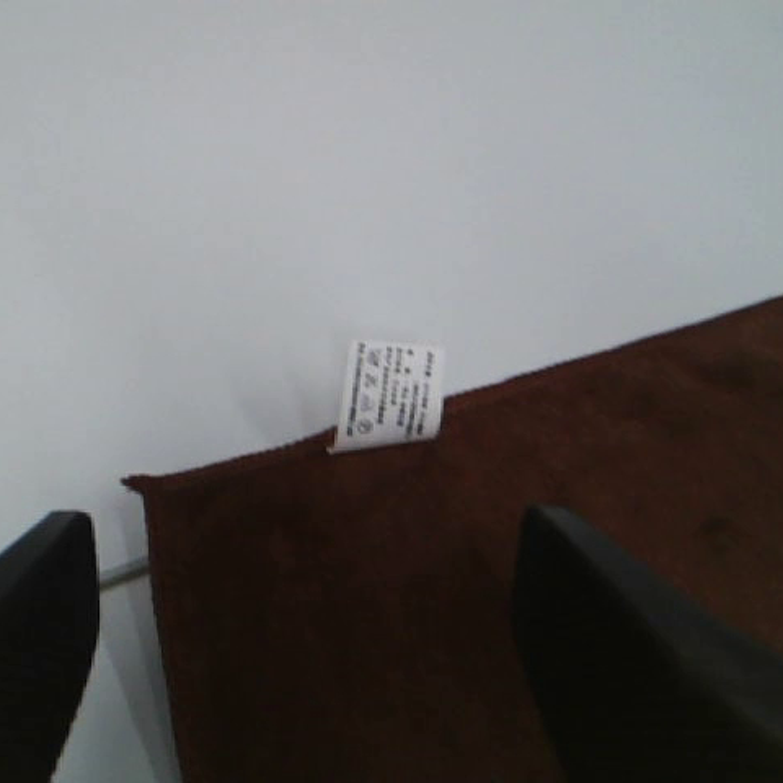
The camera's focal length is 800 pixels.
- the brown towel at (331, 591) ahead of fingertips along the approach axis (cm): 6.9
- wrist-cam vertical offset from the gripper axis to the brown towel (cm; use signs: + is up): -5.7
- the brown towel offset from gripper (L/R) (cm; positive means right): +0.8
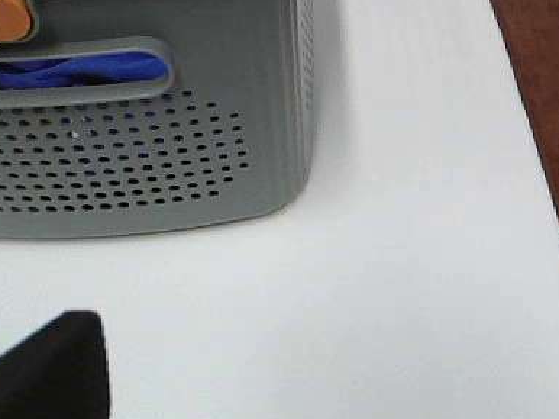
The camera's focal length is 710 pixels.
- the grey basket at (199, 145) ahead of fingertips along the approach axis (cm): 27.2
- the grey basket offset from gripper (L/R) (cm; use signs: + is right): -7.7
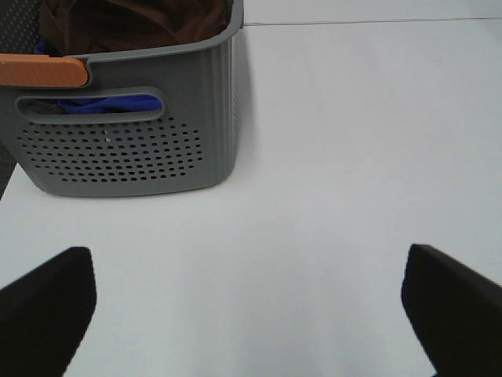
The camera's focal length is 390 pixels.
- the brown towel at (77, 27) ahead of fingertips along the approach axis (cm): 39.5
- the brown towel offset from gripper (L/R) (cm; count right as positive): -19.9
